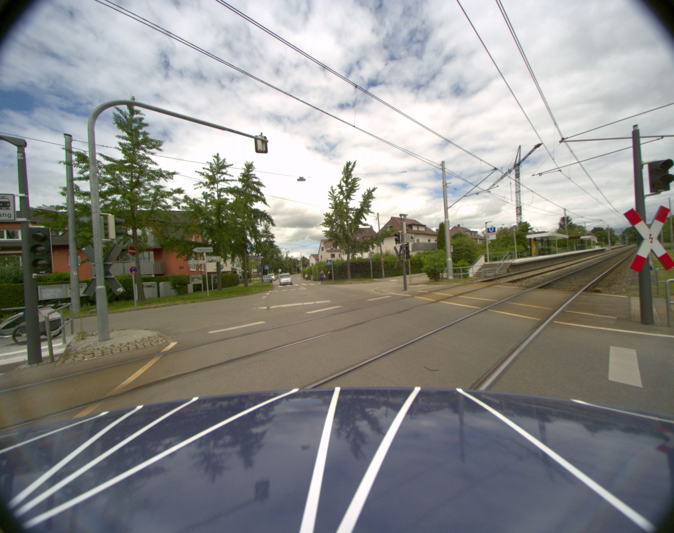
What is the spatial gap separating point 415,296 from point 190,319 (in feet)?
31.6

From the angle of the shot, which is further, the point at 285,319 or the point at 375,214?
the point at 375,214

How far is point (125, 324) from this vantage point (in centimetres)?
906

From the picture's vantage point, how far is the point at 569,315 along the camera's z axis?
20.9 feet

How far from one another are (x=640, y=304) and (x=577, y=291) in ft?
14.0

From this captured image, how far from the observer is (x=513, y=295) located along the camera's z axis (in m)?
9.90

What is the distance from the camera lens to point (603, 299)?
808 cm

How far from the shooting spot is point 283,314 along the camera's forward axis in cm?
880

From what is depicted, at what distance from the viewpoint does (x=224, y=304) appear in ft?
45.0

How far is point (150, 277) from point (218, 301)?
39.9ft

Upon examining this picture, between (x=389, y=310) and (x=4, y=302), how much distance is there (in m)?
20.0

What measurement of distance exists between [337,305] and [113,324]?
9044 mm

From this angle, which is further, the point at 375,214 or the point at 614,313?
the point at 375,214

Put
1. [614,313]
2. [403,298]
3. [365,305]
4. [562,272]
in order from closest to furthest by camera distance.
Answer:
[614,313]
[365,305]
[403,298]
[562,272]

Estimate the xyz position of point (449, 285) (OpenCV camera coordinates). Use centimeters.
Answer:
(710, 105, 1505)

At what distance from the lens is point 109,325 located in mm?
9100

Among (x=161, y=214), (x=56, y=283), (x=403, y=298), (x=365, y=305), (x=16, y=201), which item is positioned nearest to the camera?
(x=16, y=201)

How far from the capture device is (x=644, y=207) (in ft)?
23.9

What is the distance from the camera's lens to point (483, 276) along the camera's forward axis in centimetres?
2139

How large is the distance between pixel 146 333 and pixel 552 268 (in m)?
33.1

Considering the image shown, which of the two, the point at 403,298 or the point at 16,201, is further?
the point at 403,298

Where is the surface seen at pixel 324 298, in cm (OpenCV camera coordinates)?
(-75, 158, 1263)

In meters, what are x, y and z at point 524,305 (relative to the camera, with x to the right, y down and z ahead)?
(6.14, 1.21, 7.80)
